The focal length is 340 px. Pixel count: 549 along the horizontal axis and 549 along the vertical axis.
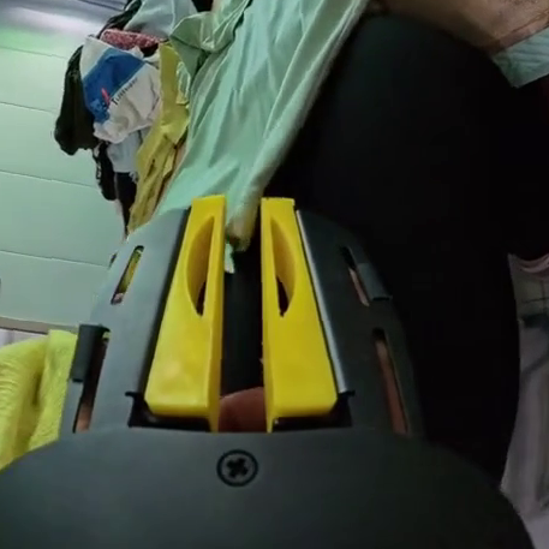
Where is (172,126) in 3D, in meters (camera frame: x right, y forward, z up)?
(-0.362, 1.083, 0.522)

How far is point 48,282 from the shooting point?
2.70 metres

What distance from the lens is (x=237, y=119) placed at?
0.59 m

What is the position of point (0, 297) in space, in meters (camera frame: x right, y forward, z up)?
(-2.493, 2.474, -0.314)

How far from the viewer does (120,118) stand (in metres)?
1.21

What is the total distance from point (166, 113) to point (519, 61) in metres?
1.11

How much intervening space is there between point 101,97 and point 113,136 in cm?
17.5

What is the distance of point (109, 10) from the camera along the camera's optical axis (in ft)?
9.43

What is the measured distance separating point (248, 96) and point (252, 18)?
0.22 m

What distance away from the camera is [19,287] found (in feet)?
8.43

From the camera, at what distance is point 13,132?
2527 mm

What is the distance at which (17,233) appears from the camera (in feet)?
8.43

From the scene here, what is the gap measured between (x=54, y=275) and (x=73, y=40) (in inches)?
107.08

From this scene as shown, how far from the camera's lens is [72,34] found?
2.79 meters

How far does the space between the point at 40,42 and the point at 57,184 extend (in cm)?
180.6

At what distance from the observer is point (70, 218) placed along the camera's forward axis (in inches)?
110.90

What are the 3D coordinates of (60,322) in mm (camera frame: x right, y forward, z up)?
(-1930, 2702, -504)
